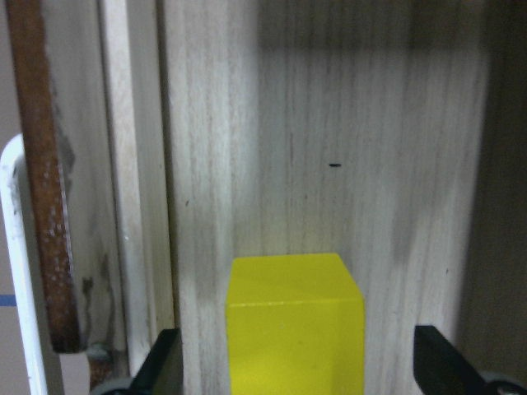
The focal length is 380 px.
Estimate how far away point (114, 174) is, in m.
0.129
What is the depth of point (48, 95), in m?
0.095
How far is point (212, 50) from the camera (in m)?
0.159
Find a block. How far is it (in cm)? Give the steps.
Position in the image: (296, 325)
Edge pixels: (226, 324), (365, 324)
Size in pixels = 365 − 226 = 139 px
Real size ≈ 4.9 cm
Depth = focal length × real size / size in pixels = 380 × 4.9 / 139 = 13.4 cm
